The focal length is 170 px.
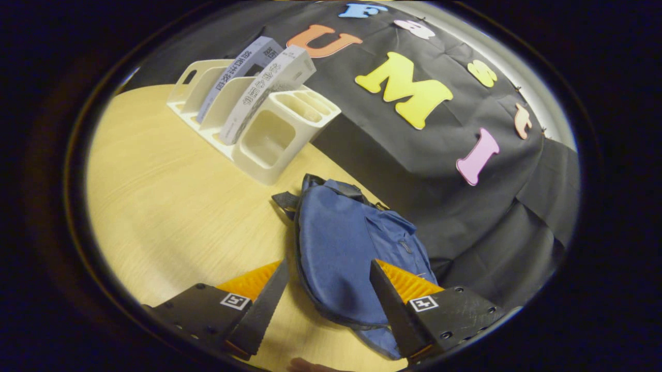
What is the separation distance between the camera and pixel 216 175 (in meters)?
0.239

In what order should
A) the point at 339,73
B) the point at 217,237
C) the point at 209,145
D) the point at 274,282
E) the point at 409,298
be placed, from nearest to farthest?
the point at 409,298, the point at 274,282, the point at 217,237, the point at 209,145, the point at 339,73

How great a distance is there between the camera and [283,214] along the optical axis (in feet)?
0.935

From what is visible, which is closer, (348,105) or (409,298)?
(409,298)

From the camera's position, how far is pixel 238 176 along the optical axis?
0.891 ft

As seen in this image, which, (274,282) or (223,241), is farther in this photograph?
(223,241)

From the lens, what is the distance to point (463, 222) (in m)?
0.664

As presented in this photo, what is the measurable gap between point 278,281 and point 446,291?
11.9 cm

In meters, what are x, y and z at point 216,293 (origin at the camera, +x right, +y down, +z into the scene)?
(-0.062, 0.057, 0.065)

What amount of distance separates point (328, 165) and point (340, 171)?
2.65 inches

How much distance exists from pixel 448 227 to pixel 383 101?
2.446 ft

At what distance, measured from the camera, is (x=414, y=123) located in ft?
1.876

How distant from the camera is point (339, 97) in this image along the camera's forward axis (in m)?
0.584

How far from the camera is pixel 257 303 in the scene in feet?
0.233

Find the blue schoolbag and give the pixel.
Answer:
(344,248)

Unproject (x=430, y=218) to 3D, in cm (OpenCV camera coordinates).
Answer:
(49.8, 8.9, 72.2)

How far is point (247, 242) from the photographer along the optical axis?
20.6 centimetres

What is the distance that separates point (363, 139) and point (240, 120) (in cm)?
50.9
